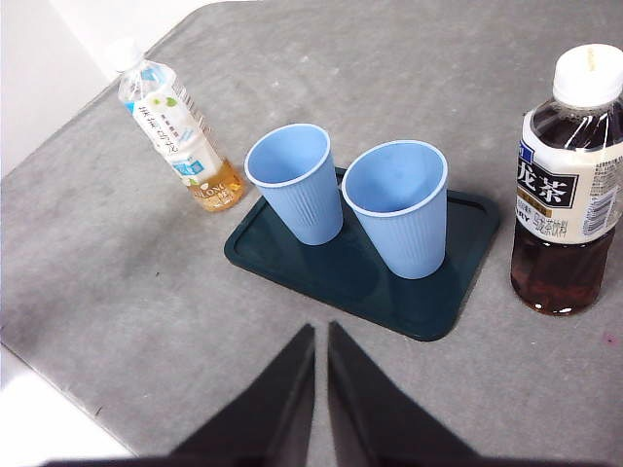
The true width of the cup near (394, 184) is seventy-five millimetres.
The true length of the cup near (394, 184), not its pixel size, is one hundred seventeen millimetres.
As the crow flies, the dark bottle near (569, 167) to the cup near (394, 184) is one hundred seventy-five millimetres.
